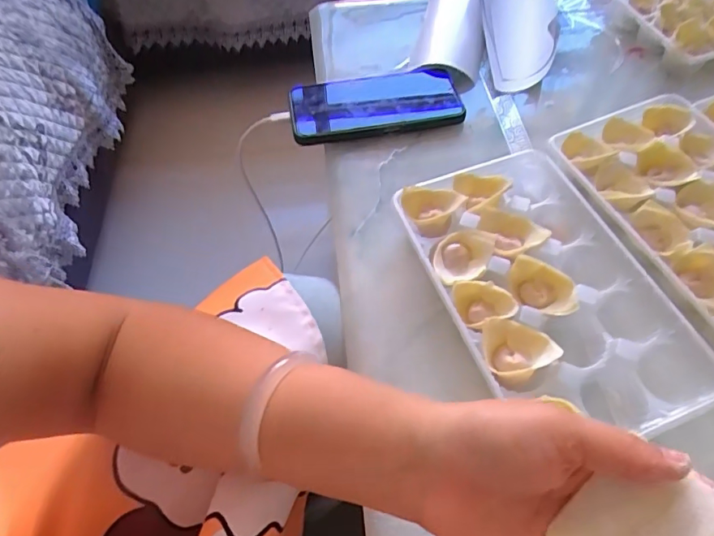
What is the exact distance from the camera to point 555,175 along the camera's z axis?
1.339ft

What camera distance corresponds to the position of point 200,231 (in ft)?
4.274

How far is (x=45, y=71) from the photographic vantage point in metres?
0.759

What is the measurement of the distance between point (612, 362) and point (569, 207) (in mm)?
127

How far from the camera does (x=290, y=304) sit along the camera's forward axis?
344mm

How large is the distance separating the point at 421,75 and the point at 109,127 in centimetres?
67.3

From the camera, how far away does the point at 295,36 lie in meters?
1.202

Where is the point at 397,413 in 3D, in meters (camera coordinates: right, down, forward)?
(0.019, 0.067, 0.224)

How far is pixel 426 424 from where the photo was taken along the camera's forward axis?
0.709ft

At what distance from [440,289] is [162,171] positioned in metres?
1.213

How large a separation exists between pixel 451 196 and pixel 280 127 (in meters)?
0.201

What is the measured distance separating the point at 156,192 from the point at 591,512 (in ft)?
4.415

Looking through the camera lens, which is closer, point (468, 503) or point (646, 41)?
point (468, 503)

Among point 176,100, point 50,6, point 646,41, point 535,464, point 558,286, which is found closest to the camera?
point 535,464

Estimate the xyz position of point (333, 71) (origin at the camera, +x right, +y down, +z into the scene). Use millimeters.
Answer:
(-30, -247, 603)

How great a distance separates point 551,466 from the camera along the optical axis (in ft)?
0.675

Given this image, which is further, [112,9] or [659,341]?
[112,9]

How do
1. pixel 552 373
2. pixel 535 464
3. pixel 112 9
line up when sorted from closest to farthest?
pixel 535 464
pixel 552 373
pixel 112 9

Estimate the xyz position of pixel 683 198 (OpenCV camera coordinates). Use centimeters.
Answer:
(25.4, -5.4, 37.2)

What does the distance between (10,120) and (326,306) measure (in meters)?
0.591

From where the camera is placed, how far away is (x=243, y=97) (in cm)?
121.0

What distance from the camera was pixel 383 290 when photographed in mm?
362

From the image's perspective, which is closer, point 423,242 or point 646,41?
point 423,242
